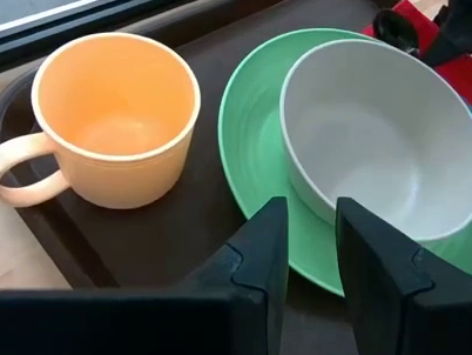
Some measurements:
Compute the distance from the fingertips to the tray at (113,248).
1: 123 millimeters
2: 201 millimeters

2

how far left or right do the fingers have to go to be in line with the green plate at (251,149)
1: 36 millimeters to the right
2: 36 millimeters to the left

2

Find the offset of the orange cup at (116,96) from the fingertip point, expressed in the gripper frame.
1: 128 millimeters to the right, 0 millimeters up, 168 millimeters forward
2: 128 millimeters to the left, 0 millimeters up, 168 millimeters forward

2

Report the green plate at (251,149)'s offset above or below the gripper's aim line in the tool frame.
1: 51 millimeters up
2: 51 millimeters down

2

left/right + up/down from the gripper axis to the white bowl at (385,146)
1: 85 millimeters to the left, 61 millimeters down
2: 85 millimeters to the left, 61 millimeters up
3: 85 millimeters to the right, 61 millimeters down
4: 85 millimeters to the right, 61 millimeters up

3

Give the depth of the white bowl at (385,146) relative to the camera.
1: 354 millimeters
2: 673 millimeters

1

